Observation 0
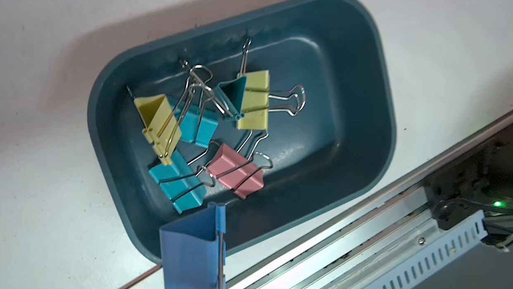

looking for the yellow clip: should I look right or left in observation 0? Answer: Left
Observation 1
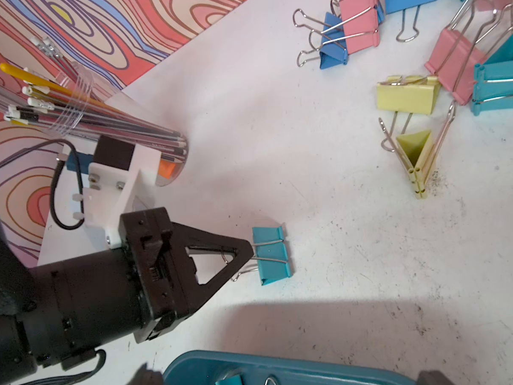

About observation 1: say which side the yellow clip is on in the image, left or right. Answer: Right
